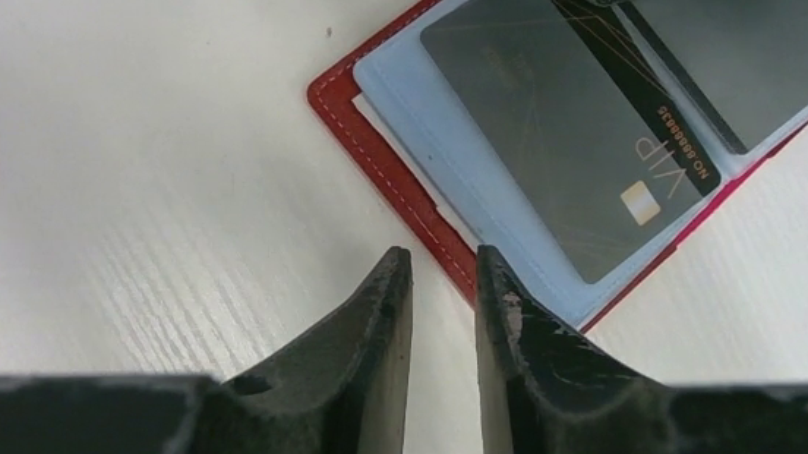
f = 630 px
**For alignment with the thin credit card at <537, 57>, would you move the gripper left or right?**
right

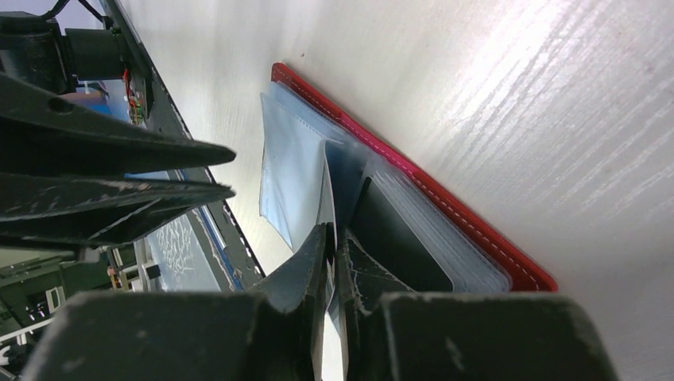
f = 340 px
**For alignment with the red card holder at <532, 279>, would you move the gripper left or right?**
right

